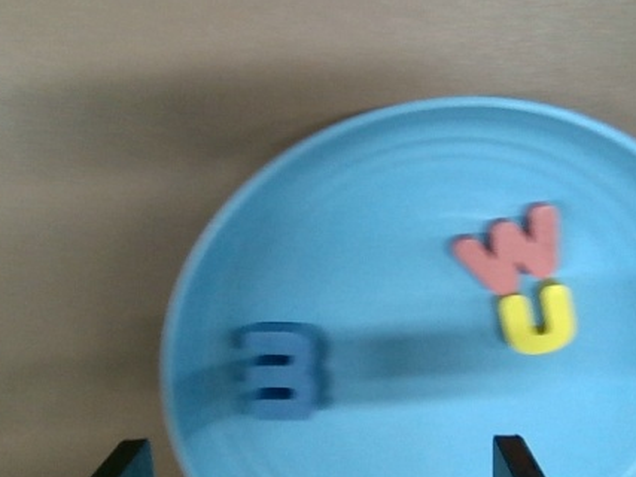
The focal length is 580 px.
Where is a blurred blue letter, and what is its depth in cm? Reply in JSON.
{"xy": [280, 371], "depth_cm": 20.7}
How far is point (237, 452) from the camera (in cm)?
21.4
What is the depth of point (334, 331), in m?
0.208
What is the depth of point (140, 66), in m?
0.189
